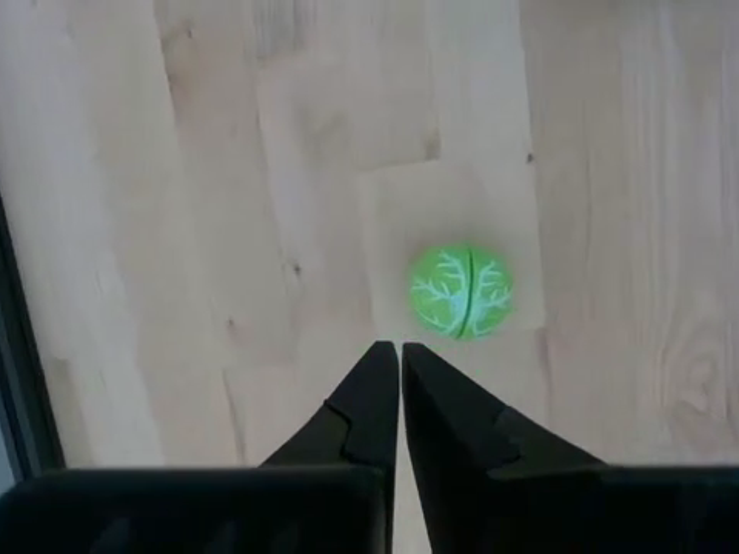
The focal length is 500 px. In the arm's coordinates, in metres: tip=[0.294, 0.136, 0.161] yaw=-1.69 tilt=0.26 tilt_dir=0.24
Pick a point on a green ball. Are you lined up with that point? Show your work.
Green ball: at (461, 276)
Spot straight below the gripper: (404, 290)
Error right in the picture ≈ 0.026 m
Error up in the picture ≈ 0.008 m
Picture right, in the arm's axes = (cos(yaw), sin(yaw)) = (cos(-1.69), sin(-1.69)) = (-0.119, -0.993)
Picture up, in the arm's axes = (-sin(yaw), cos(yaw)) = (0.993, -0.119)
Move = error right × picture right + error up × picture up = 0.026 × (-0.119, -0.993) + 0.008 × (0.993, -0.119) = (0.005, -0.027) m
New position = tip + move = (0.294, 0.136) + (0.005, -0.027) = (0.299, 0.109) m
Distance to move = √(0.005² + (-0.027)²) = 0.027 m
Lined up (within 0.02 m)? 0.027 ≥ 0.02, so no
